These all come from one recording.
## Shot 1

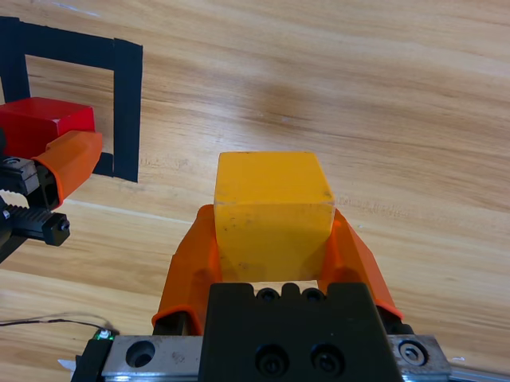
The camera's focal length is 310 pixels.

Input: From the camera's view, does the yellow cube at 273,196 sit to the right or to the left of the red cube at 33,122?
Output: right
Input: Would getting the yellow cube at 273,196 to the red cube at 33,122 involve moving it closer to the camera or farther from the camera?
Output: farther
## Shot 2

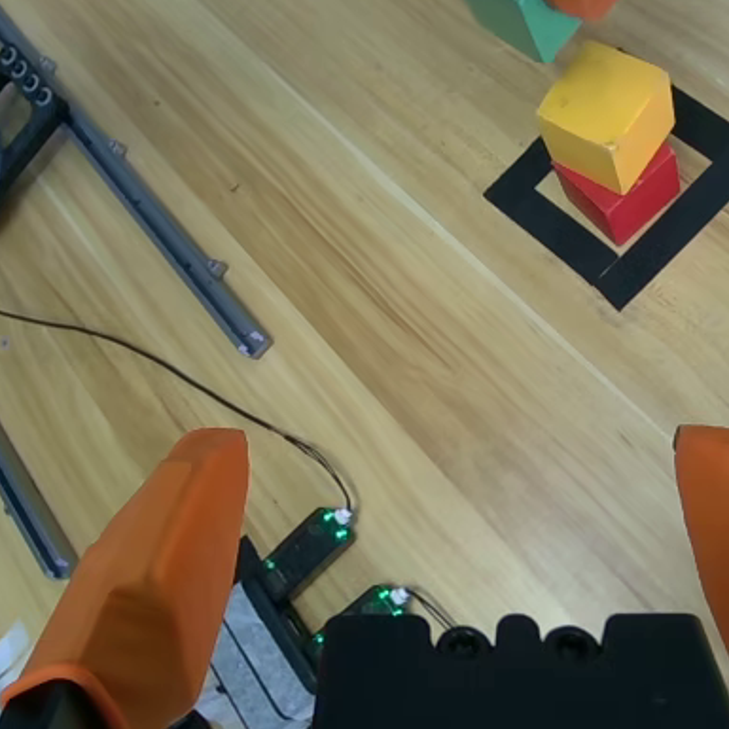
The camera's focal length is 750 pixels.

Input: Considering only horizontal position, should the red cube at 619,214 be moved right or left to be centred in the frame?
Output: left
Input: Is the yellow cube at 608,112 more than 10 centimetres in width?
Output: no
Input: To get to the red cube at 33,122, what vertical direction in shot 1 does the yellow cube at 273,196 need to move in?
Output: up
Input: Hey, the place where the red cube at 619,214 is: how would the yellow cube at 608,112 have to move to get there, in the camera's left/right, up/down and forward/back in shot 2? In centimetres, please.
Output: right 1.6 centimetres, down 2.9 centimetres, forward 4.7 centimetres
